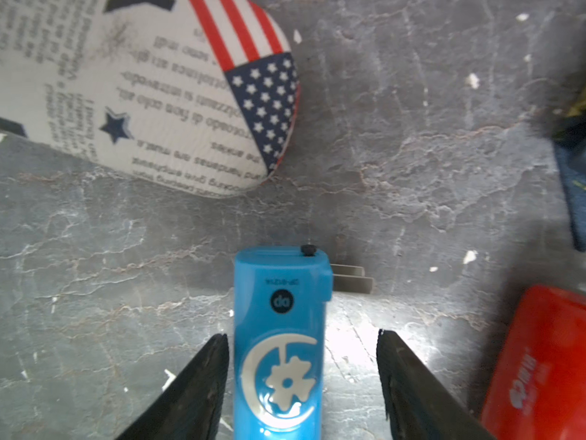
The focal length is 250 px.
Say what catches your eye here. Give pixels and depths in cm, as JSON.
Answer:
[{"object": "grey marbled floor", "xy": [427, 171], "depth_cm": 9.8}, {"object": "newsprint-and-flag fabric pouch", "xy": [143, 95], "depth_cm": 6.6}, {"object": "glossy blue plastic flashlight", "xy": [281, 304], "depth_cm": 8.1}, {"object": "red plastic flashlight", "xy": [568, 362], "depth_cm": 8.0}]

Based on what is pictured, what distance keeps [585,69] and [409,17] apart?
0.227 feet

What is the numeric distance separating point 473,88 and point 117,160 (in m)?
0.127

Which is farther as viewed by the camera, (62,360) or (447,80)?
(62,360)

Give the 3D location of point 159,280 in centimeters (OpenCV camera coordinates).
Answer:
(-6.1, 2.6, 11.7)

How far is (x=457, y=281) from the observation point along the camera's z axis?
106 mm

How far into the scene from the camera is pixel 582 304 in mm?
82

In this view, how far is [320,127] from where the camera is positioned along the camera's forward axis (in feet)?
0.322

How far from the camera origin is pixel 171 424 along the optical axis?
0.070 meters

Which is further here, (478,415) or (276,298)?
(478,415)

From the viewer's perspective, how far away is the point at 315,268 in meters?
0.082

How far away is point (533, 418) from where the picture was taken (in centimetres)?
8.6

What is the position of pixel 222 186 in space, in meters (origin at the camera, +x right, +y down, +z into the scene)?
(-0.022, -0.010, 0.078)

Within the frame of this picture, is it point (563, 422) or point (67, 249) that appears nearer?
point (563, 422)

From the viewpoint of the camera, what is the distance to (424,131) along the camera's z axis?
0.095 m

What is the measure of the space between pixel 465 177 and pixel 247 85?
9.1cm

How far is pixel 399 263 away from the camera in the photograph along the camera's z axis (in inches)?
4.19

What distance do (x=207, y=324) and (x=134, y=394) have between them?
55mm
